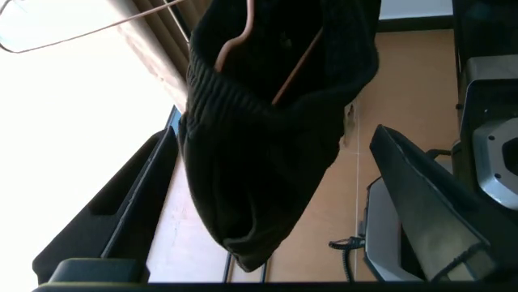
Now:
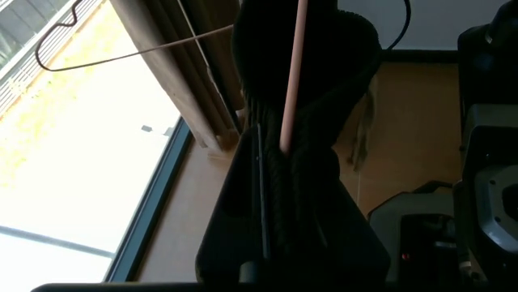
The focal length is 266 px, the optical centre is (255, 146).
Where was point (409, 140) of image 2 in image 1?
[407, 110]
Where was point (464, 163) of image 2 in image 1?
[462, 122]
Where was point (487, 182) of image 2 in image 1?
[486, 139]
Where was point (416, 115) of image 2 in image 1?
[413, 84]
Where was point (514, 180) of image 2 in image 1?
[514, 134]
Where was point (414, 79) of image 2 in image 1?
[410, 47]
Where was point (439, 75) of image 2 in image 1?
[435, 40]
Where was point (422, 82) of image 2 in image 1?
[418, 49]
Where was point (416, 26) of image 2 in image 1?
out of view
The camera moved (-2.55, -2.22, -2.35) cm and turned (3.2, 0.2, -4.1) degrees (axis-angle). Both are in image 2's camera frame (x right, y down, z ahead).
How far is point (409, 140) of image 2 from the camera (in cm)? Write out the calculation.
In image 1: (407, 110)
Lens distortion: small
Corrected for the turn = (407, 110) rotated by (-3.2, -0.2, 4.1) degrees = (407, 136)
Parallax in y = 136 - 140 = -4 px, too small to triangulate
Estimated depth ≈ 136.3 cm
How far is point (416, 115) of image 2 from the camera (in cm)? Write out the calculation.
In image 1: (413, 84)
Lens distortion: small
Corrected for the turn = (413, 84) rotated by (-3.2, -0.2, 4.1) degrees = (414, 111)
Parallax in y = 111 - 115 = -4 px, too small to triangulate
Estimated depth ≈ 143.0 cm
